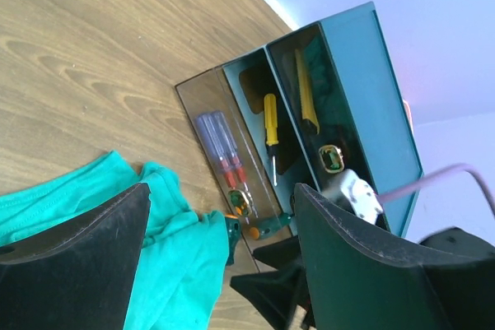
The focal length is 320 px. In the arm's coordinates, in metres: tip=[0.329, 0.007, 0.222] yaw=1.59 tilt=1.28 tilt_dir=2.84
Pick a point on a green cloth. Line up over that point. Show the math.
Green cloth: pixel (179, 276)
Spot straight below the gripper: (59, 213)
Error right in the picture ≈ 0.091 m
Error up in the picture ≈ -0.056 m
Picture right, in the arm's axes = (cos(yaw), sin(yaw)) = (cos(1.59), sin(1.59)) = (-0.019, 1.000)
Picture up, in the arm's axes = (-sin(yaw), cos(yaw)) = (-1.000, -0.019)
Move = error right · picture right + error up · picture up = 0.091 · (-0.019, 1.000) + (-0.056) · (-1.000, -0.019) = (0.054, 0.092) m
New position = tip + move = (0.329, 0.007) + (0.054, 0.092) = (0.383, 0.099) m
Distance to move = √(0.054² + 0.092²) = 0.107 m
Lined up before moving (within 0.02 m)? 0.107 ≥ 0.02, so no
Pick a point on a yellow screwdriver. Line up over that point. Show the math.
Yellow screwdriver: pixel (270, 104)
Spot straight below the gripper: (59, 213)
Error right in the picture ≈ 0.288 m
Error up in the picture ≈ 0.186 m
Picture right, in the arm's axes = (cos(yaw), sin(yaw)) = (cos(1.59), sin(1.59)) = (-0.019, 1.000)
Picture up, in the arm's axes = (-sin(yaw), cos(yaw)) = (-1.000, -0.019)
Move = error right · picture right + error up · picture up = 0.288 · (-0.019, 1.000) + 0.186 · (-1.000, -0.019) = (-0.191, 0.284) m
New position = tip + move = (0.329, 0.007) + (-0.191, 0.284) = (0.138, 0.291) m
Distance to move = √((-0.191)² + 0.284²) = 0.342 m
Lined up before moving (within 0.02 m)? 0.342 ≥ 0.02, so no
